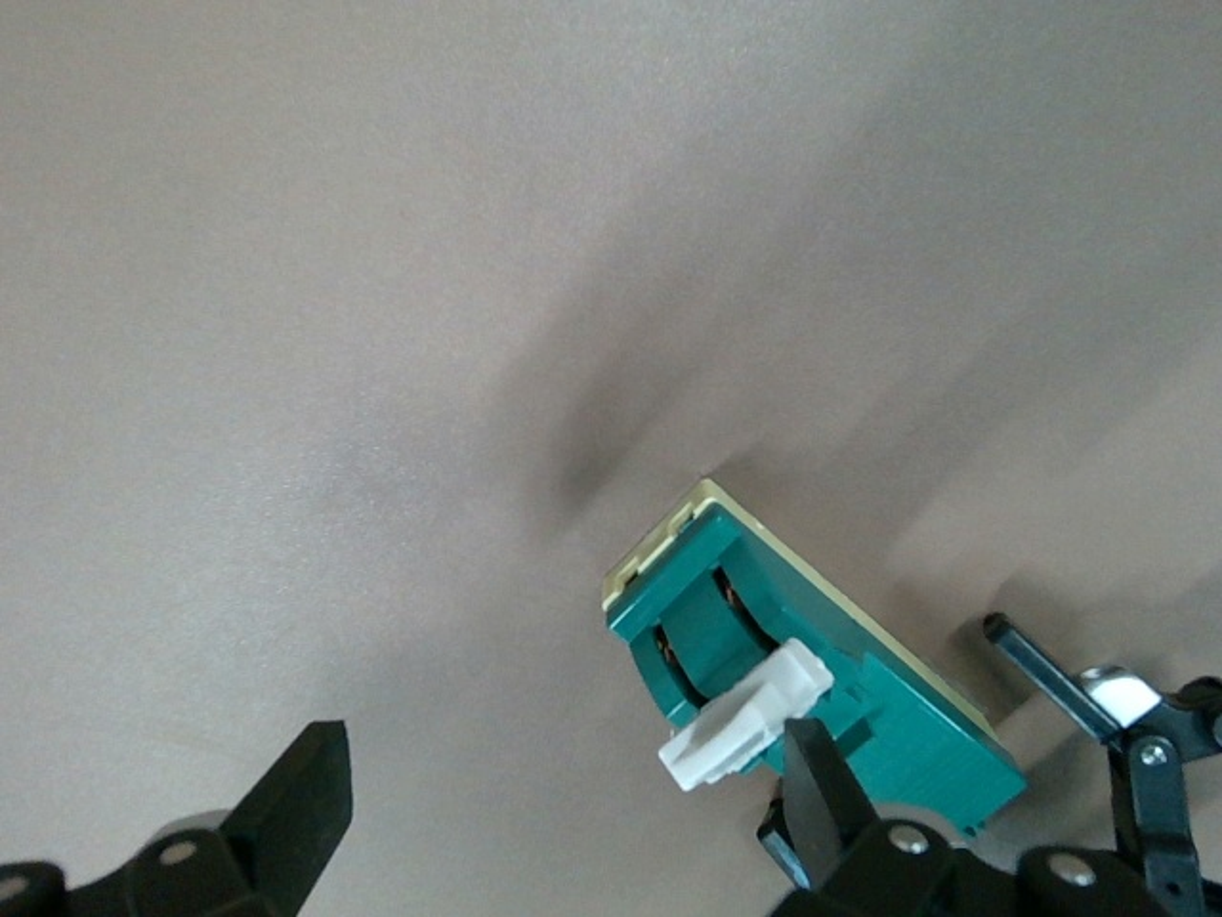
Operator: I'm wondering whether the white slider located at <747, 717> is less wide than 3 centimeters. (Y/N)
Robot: Y
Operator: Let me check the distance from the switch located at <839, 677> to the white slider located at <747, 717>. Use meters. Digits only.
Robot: 0.028
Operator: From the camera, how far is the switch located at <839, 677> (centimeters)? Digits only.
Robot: 17.2
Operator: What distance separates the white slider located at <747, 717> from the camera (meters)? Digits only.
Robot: 0.158
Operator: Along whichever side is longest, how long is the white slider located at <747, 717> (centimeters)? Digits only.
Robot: 4.3
